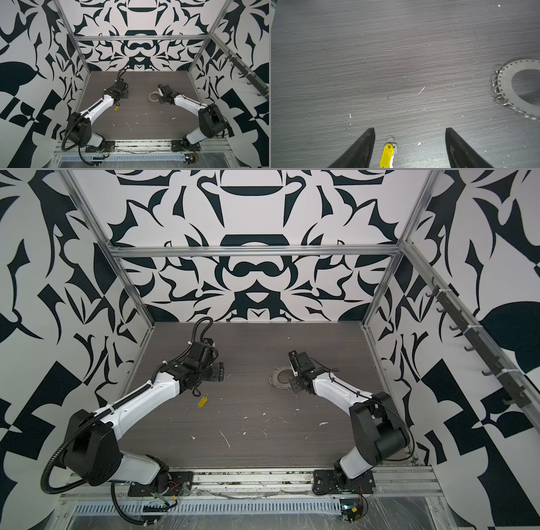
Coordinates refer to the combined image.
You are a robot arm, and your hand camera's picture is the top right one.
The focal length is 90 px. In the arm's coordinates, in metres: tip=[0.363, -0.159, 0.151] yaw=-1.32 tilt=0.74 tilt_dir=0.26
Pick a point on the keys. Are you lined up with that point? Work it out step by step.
Keys: pixel (387, 154)
Where the gripper would land if lowered vertically: (408, 119)
Offset right in the image ≈ -0.046 m
Offset up in the image ≈ -0.068 m
Image right, in the arm's axes = (cos(yaw), sin(yaw)) = (cos(-1.32), sin(-1.32)) = (0.248, -0.969)
Image up, in the arm's axes = (-sin(yaw), cos(yaw)) = (0.969, 0.248)
Move = offset right * image right + offset up * image up = -0.046 * (0.248, -0.969) + (-0.068) * (0.969, 0.248) = (-0.077, 0.028) m
Target = tip + move = (0.363, -0.159) + (-0.077, 0.028) = (0.286, -0.131) m
Distance to move = sqrt((-0.077)^2 + 0.028^2) = 0.082 m
Lined up (within 0.02 m)? 0.082 >= 0.02, so no
